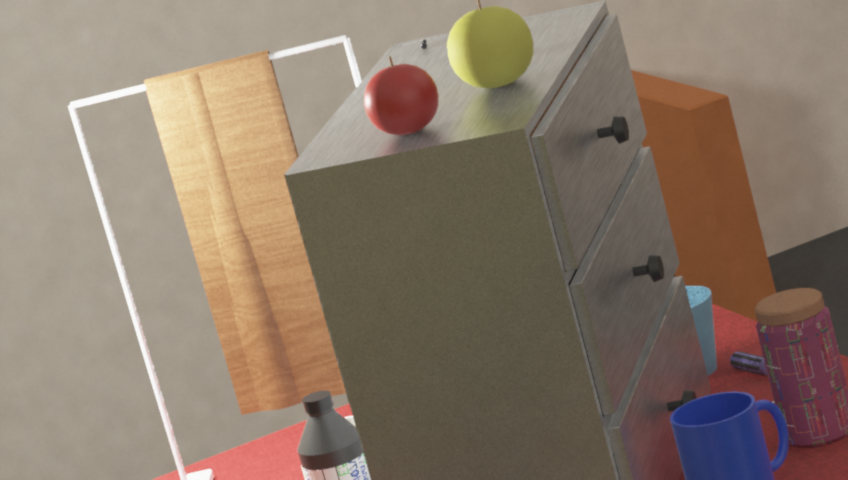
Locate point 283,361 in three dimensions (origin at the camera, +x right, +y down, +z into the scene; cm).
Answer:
(-15.3, 13.2, 349.9)

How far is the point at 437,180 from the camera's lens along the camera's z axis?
2.97 meters

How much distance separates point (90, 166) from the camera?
136.17 inches

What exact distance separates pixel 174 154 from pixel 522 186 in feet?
2.00

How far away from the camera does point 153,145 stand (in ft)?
20.32

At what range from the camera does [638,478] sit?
10.052ft

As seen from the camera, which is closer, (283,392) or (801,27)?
(283,392)

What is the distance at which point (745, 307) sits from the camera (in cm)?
619.9

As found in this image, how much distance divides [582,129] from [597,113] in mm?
78

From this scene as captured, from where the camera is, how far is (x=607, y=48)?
327.1cm

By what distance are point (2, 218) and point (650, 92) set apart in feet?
4.19

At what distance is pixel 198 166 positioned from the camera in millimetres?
3446

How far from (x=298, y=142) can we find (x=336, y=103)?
0.354 ft

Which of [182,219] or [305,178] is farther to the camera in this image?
[182,219]

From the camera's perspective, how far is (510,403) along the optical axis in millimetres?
3027

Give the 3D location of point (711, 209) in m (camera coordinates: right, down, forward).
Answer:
(0.549, -0.058, 6.148)

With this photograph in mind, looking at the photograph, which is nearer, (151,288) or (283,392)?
(283,392)
